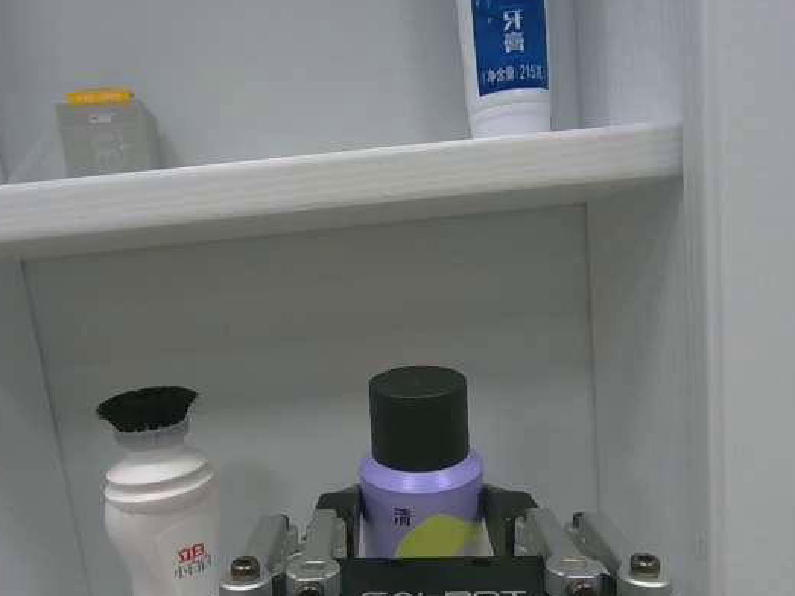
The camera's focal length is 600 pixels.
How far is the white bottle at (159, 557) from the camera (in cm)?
21.7
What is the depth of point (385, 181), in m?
0.19
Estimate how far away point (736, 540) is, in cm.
19.2
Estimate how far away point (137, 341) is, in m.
0.29
